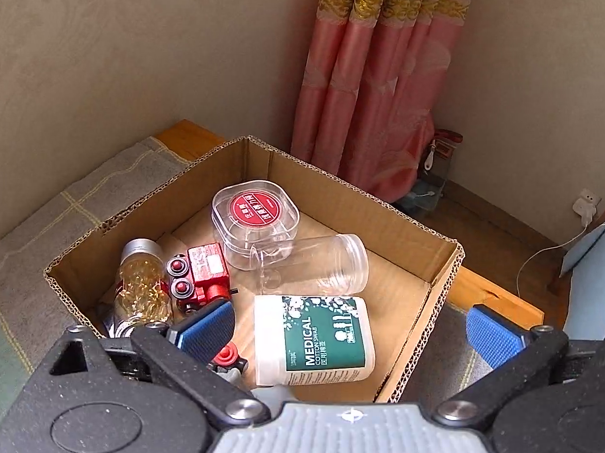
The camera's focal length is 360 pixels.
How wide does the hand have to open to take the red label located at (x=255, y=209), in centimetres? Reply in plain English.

For the red label located at (x=255, y=209), the width is 4.6 cm.

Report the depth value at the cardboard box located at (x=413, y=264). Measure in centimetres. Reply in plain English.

The z-distance from the camera to the cardboard box located at (x=413, y=264) is 35.8 cm.

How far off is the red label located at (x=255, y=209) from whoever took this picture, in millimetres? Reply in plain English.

The distance from the camera to the red label located at (x=255, y=209) is 317 mm.

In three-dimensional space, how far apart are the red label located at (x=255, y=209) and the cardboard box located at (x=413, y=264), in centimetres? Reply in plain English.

The actual distance between the red label located at (x=255, y=209) and the cardboard box located at (x=413, y=264) is close to 16.3 cm.

